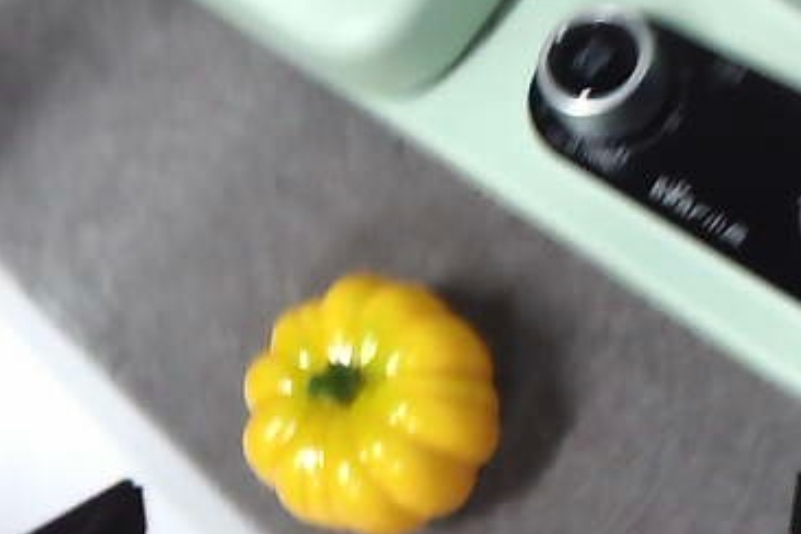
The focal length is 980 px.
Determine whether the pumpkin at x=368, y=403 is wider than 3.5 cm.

yes

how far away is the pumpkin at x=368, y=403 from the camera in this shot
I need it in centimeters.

roughly 29.3 cm

